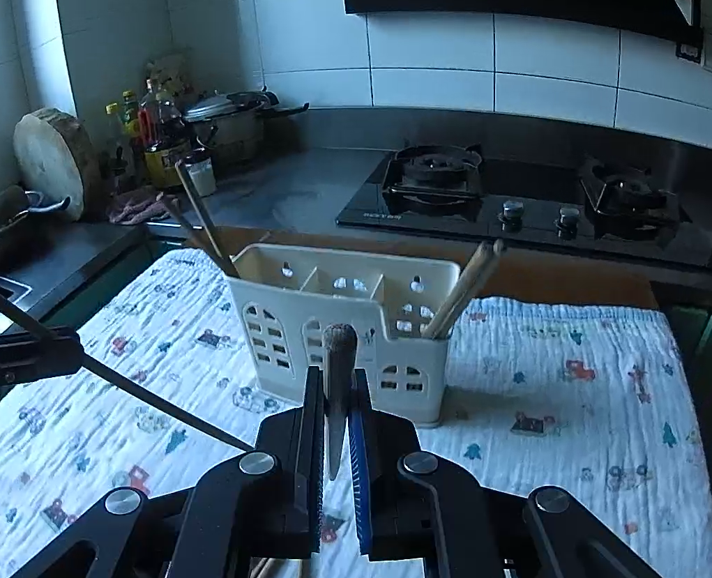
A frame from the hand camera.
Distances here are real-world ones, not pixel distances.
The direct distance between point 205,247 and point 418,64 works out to 90.5 cm.
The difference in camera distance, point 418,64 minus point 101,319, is 44.5 cm.
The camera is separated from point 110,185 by 91.3 cm.
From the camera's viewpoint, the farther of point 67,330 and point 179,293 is point 179,293.
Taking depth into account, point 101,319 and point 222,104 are 70.2 cm apart.
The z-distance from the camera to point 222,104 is 101.1 cm.
